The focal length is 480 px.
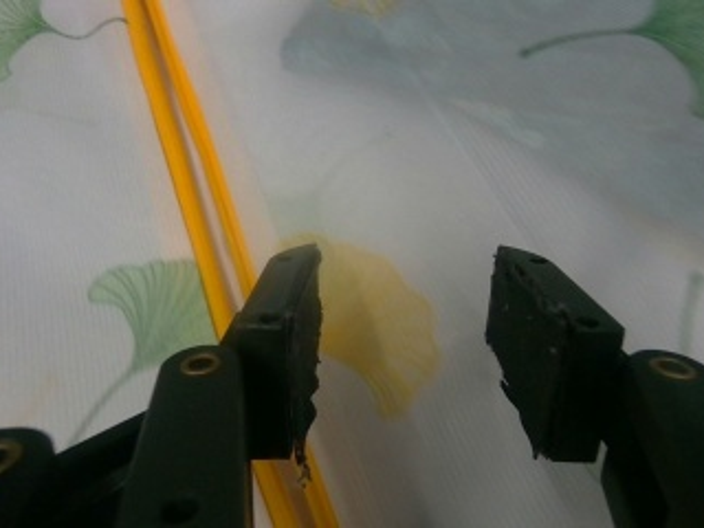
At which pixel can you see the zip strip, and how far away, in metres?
(194,210), 0.144 metres

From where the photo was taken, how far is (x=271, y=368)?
0.071 meters

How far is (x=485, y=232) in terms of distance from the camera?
0.459 feet

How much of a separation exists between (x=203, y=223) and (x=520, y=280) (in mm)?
95

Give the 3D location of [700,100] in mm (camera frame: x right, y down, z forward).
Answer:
(120, -56, 161)

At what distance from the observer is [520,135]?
155 mm

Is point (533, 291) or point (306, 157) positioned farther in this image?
point (306, 157)

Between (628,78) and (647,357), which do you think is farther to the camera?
(628,78)

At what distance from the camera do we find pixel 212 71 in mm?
167

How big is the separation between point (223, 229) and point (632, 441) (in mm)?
114

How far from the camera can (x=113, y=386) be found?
124 millimetres

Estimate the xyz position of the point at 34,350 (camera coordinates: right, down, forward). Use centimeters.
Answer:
(-8.5, 2.3, 12.9)

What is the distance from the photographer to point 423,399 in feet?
0.399

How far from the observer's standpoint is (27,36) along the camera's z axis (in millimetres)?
175

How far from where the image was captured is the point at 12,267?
139 millimetres

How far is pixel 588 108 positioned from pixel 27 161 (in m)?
0.185

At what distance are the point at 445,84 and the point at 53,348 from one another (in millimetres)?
145

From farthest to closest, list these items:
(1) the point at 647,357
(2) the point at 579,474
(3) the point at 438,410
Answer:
(3) the point at 438,410 > (2) the point at 579,474 > (1) the point at 647,357
